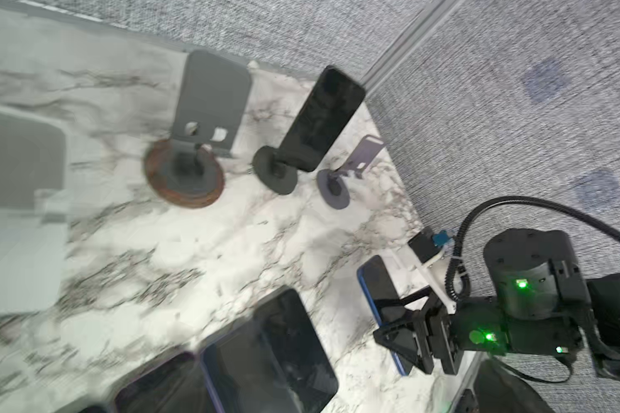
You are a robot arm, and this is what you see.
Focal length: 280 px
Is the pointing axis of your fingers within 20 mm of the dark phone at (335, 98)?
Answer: nope
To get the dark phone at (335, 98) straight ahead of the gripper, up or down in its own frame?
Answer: up
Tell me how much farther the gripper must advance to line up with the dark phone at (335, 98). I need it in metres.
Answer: 0.334 m
